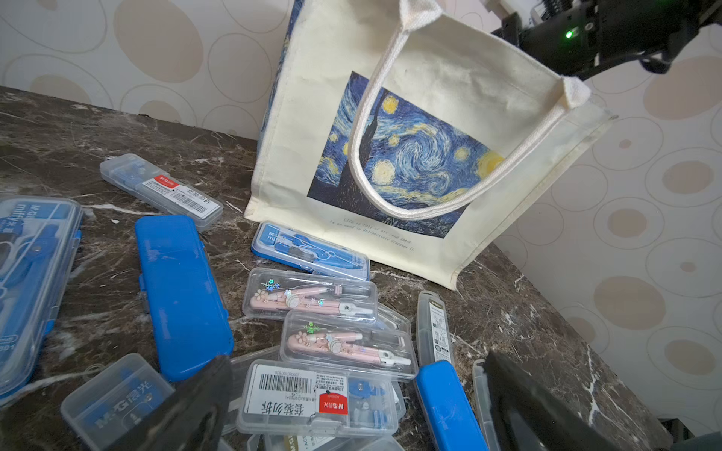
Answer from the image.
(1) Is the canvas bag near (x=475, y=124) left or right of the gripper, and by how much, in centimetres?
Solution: Right: 12.8 centimetres
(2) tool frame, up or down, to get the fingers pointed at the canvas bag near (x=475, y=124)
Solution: Up
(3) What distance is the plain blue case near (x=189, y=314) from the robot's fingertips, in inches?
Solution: 7.3 inches
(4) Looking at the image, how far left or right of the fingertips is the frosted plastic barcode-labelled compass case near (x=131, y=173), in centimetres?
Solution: Left: 25.8 centimetres
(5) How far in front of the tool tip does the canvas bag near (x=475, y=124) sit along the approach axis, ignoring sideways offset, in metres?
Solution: 0.230 metres
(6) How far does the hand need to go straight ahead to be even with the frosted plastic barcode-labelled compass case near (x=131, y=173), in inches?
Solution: 8.6 inches
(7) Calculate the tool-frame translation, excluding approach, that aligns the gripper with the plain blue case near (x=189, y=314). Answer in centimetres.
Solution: Left: 14.3 centimetres / down: 7.1 centimetres
